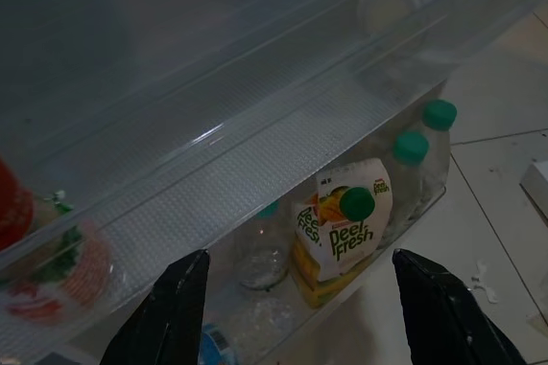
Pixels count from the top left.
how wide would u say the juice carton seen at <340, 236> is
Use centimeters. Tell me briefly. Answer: In reality, the juice carton seen at <340, 236> is 7.4 centimeters wide.
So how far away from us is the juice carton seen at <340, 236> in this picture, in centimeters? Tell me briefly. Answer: The juice carton seen at <340, 236> appears at a camera distance of 31.6 centimeters.
